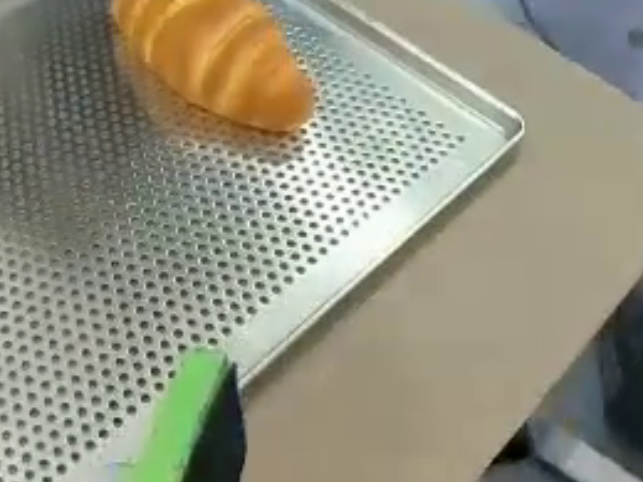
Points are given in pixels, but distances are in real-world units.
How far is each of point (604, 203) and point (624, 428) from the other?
98.5 cm

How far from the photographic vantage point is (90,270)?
16.53 inches

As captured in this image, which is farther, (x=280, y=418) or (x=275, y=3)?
(x=275, y=3)

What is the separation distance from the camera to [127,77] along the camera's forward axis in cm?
50.1

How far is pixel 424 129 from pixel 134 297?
189 mm

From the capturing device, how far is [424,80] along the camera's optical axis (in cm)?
51.8

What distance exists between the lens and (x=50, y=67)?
50.0cm

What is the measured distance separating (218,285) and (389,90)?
167 millimetres

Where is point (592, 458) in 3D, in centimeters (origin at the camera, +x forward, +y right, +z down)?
(128.1, 39.4, 33.5)

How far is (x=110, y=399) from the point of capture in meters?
0.380

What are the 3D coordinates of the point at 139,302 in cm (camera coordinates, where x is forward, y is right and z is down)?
(41.1, -8.4, 3.0)

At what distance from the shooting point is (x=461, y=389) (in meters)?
0.397

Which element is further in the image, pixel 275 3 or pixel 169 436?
pixel 275 3

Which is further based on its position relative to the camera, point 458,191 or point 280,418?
point 458,191

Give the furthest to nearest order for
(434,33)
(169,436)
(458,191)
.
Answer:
1. (434,33)
2. (458,191)
3. (169,436)

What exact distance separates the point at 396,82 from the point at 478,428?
221mm

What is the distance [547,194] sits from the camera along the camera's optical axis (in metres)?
0.475

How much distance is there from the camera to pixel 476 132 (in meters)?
0.498

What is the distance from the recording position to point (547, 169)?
1.591ft

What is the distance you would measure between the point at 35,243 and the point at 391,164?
0.625 ft

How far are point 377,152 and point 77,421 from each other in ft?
0.707

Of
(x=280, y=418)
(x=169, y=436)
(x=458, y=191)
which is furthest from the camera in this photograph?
(x=458, y=191)

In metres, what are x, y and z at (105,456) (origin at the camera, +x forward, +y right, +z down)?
(0.362, -0.092, 0.090)
